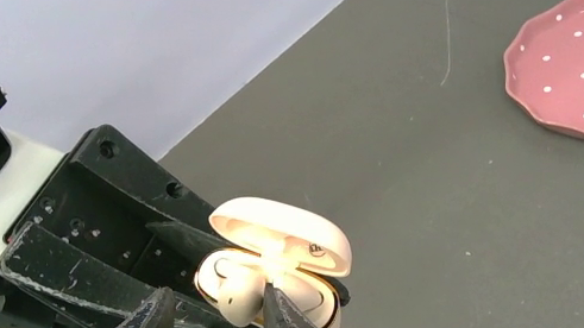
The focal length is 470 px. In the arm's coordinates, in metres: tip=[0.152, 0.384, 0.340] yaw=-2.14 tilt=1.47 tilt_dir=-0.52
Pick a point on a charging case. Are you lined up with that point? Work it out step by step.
Charging case: at (290, 244)
Spot straight below the gripper: (231, 308)
Offset right in the image ≈ 0.022 m
Offset up in the image ≈ 0.020 m
Image right, in the arm's axes = (cos(yaw), sin(yaw)) = (cos(-2.14), sin(-2.14)) = (-0.539, -0.842)
Image up, in the arm's axes = (-sin(yaw), cos(yaw)) = (0.842, -0.539)
Move = offset right * image right + offset up * image up = 0.022 * (-0.539, -0.842) + 0.020 * (0.842, -0.539) = (0.005, -0.029) m
New position = tip + move = (0.152, 0.384) + (0.005, -0.029) = (0.157, 0.355) m
Length of the move = sqrt(0.005^2 + (-0.029)^2) = 0.029 m
Lined up (within 0.02 m)? 0.029 >= 0.02, so no
